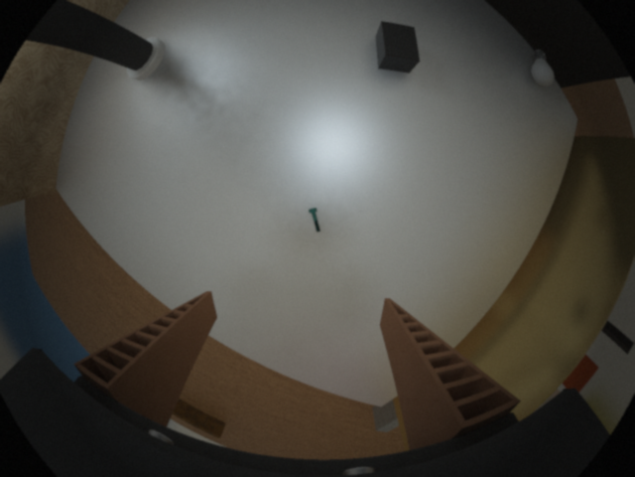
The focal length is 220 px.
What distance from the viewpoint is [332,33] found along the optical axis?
222mm

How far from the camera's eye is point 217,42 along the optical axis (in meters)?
0.225

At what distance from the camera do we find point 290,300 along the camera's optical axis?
344 millimetres

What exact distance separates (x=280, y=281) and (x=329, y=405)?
1989 mm

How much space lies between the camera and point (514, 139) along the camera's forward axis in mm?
247

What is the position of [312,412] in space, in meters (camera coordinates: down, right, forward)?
(1.717, -0.054, 1.688)

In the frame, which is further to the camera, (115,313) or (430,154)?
(115,313)

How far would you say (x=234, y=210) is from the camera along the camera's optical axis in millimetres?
305

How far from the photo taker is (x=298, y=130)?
0.887 ft

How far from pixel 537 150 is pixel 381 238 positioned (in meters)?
0.378

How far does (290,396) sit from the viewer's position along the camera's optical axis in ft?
5.259

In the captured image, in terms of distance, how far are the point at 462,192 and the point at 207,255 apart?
0.419 meters

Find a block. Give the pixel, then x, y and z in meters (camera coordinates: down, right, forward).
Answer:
[397, 47], at (-0.242, 0.101, 0.190)

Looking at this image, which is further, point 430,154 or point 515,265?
point 515,265

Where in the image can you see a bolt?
[315,218]

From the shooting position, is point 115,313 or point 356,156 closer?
point 356,156

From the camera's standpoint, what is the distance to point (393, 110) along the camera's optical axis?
256 millimetres

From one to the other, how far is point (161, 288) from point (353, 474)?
18.45 inches

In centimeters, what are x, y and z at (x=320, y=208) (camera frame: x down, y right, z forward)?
(-4.2, 0.5, 30.0)
